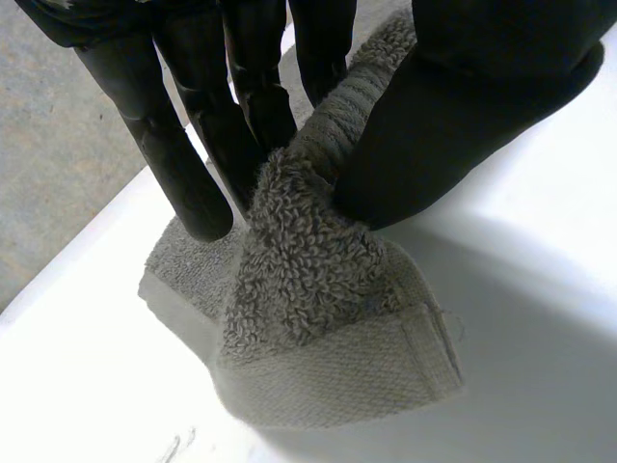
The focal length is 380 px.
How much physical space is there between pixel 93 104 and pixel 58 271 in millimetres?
264

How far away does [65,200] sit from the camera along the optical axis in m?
0.609

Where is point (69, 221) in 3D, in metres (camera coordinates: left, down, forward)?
(0.396, -0.022, 0.621)

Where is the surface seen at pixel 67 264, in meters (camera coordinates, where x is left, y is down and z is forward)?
(0.347, 0.043, 0.538)

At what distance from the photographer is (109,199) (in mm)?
637

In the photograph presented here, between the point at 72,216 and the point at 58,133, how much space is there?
133mm

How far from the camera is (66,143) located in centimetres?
58.8

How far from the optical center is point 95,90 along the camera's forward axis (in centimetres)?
58.6

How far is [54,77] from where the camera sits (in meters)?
0.557

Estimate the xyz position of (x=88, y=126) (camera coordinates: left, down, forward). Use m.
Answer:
(0.351, -0.171, 0.595)

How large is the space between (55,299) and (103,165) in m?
0.248

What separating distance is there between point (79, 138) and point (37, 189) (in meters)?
0.103

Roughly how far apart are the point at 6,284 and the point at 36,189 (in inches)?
6.41

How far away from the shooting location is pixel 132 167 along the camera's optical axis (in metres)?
0.642

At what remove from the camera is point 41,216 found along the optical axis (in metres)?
0.600

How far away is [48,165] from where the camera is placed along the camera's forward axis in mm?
585

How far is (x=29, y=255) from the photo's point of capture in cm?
60.7

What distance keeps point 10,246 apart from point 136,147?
0.249 m
